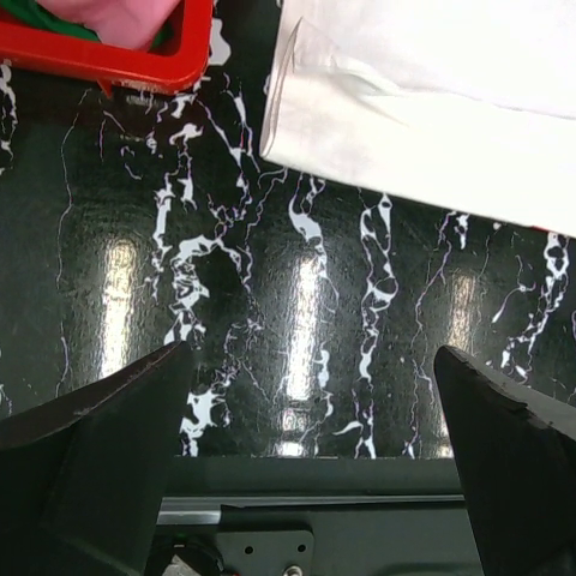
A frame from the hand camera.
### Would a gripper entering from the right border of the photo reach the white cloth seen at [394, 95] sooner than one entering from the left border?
yes

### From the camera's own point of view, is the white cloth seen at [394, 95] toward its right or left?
right

